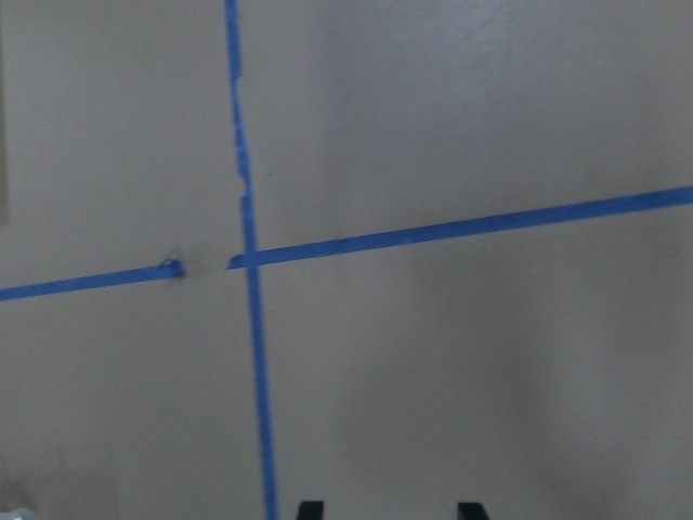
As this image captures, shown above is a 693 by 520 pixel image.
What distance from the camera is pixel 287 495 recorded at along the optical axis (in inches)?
13.53

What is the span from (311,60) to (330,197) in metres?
0.10

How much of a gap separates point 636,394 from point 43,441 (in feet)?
1.40

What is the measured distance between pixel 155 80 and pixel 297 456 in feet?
0.96

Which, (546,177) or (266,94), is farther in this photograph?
(266,94)

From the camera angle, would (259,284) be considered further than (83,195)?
No

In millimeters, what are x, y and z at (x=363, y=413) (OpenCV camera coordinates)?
(10, 103, 333)

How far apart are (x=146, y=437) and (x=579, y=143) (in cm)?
36.0

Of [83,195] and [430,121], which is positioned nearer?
[430,121]

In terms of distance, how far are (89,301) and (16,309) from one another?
6.9cm

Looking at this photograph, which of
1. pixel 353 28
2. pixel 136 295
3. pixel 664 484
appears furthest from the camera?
pixel 136 295

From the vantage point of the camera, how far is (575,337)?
0.30m

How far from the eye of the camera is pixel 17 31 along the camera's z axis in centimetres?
40.8

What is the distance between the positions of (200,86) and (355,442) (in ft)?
0.90

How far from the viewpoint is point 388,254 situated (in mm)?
332

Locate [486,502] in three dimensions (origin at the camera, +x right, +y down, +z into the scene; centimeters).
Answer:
(8.7, 15.3, 31.4)

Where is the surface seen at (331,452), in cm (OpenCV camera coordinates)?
(-1.1, 13.1, 33.7)

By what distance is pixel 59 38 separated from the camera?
39.9cm

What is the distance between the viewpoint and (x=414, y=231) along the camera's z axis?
32.8 centimetres

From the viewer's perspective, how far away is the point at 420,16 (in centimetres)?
33.1

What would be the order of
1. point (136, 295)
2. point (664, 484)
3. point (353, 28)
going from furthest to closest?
point (136, 295)
point (353, 28)
point (664, 484)

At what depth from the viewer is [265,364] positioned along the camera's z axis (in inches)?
13.77

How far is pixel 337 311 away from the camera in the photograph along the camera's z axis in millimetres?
339
